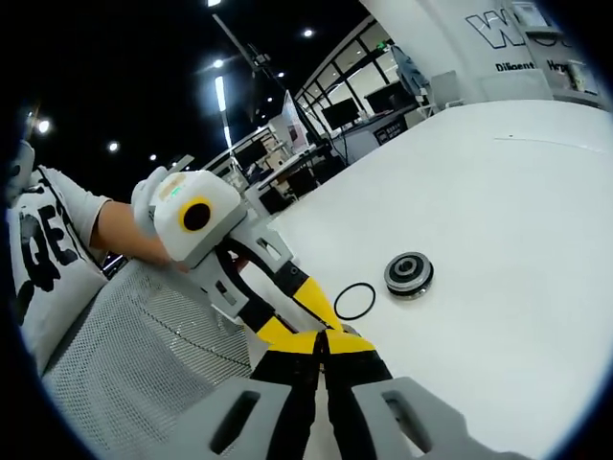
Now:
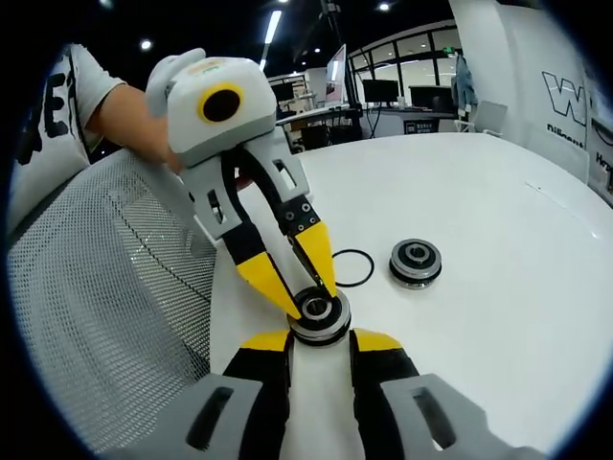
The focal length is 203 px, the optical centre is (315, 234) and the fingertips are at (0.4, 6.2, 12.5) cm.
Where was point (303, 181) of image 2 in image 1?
[285, 250]
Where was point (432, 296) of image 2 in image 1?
[431, 300]
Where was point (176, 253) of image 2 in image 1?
[210, 335]
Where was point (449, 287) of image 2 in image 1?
[445, 286]
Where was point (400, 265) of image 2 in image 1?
[394, 284]
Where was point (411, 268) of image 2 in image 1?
[404, 283]
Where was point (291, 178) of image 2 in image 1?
[275, 250]
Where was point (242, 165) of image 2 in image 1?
[235, 249]
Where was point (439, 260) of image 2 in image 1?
[427, 263]
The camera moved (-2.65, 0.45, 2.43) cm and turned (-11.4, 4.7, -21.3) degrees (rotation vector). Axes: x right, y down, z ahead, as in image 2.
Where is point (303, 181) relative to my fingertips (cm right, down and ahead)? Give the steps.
Match in image 1: (285, 250)
Lens distortion: small
Without the rotation = (285, 250) rotated by (11.4, -4.7, 21.3) degrees = (271, 195)
Shift in x = 271 - 303 = -32 px
Pixels from centre = 271 - 315 = -44 px
Depth = (focal length · move right - pixels from centre · move ahead) / shift = (203 · (-2.65) - (-44) · 2.43) / (-32) = (-537.95 - (-106.92)) / (-32) = -431.03 / (-32) = 13.5 cm
Right of the camera = (x - centre x) · depth / focal length = (303 - 315) · 13.5 / 203 = -0.8 cm
Down from the camera = (y - centre y) · depth / focal length = (181 - 234) · 13.5 / 203 = -3.5 cm
From the fingertips = (right, down, depth) - fingertips = (-0.8, -3.5, 13.5) - (0.4, 6.2, 12.5) = (-1.2, -9.7, 1.0) cm
Would the fingertips close on that exact spot? no
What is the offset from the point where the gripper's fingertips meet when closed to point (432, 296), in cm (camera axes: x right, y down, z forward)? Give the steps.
Match in image 1: (431, 300)
Lens distortion: too large to triangulate
Depth by eye ≈ 13.2 cm
Right of the camera ≈ 8.9 cm
Down from the camera ≈ 4.7 cm
From the fingertips = (right, down, depth) - fingertips = (8.9, 4.7, 13.2) - (0.4, 6.2, 12.5) = (8.5, -1.5, 0.7) cm
Would the fingertips close on that exact spot? no
